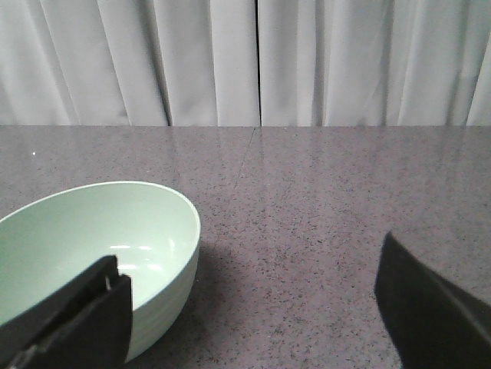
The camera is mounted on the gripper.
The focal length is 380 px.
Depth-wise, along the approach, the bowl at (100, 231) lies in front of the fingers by 263 millimetres.
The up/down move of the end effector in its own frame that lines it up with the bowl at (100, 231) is 128 millimetres down.
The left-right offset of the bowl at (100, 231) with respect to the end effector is 158 millimetres to the left.
